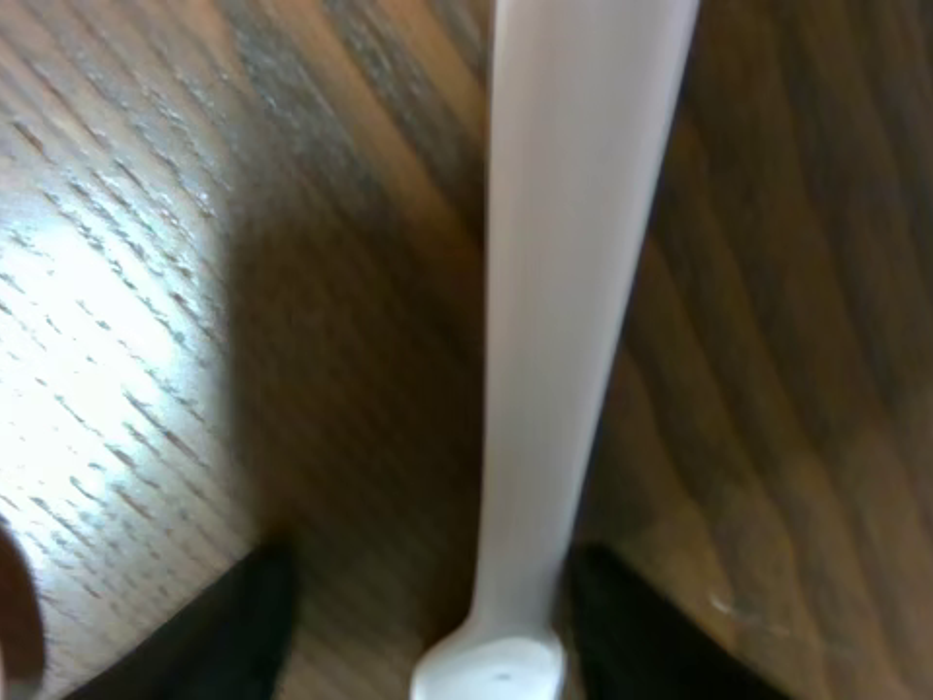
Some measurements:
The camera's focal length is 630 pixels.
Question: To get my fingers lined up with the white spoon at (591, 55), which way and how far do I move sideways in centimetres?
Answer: 2.0 right

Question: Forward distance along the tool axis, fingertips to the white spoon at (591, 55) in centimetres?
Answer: 0.9

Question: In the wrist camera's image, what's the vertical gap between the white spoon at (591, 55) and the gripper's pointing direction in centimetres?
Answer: 7.1 up

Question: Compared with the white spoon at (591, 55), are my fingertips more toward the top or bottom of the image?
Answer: bottom

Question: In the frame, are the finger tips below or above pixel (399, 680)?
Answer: above

